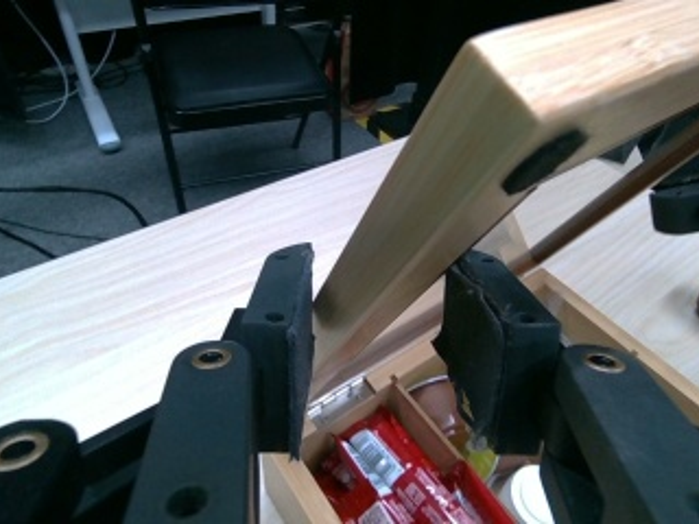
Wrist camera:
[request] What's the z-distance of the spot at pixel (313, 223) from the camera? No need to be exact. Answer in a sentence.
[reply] The photo places the spot at pixel (313, 223) at a depth of 467 millimetres.
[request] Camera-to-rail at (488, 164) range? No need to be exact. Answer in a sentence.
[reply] In camera coordinates, the rail at (488, 164) has a depth of 55 millimetres.
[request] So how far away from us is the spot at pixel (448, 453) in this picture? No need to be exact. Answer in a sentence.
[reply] The spot at pixel (448, 453) is at a depth of 242 millimetres.
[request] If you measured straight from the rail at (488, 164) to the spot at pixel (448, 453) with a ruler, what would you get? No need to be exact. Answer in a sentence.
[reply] The direct distance between the rail at (488, 164) and the spot at pixel (448, 453) works out to 219 millimetres.
